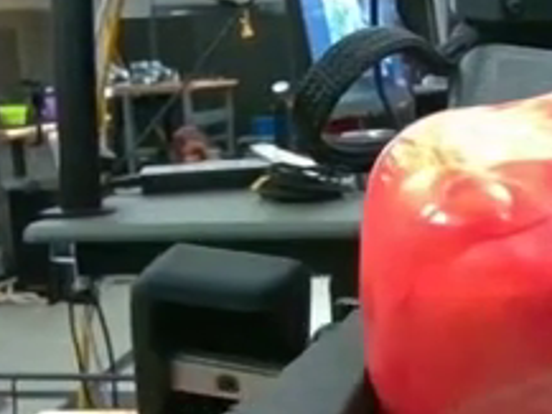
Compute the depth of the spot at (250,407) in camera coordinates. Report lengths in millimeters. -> About 79 mm from the camera.
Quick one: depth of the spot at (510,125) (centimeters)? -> Maybe 7.8 cm.
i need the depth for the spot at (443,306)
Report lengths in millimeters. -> Depth: 72 mm.
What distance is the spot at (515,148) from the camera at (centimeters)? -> The spot at (515,148) sits about 7.5 cm away.
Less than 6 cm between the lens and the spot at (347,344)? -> No
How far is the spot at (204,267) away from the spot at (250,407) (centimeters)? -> approx 13.3 cm
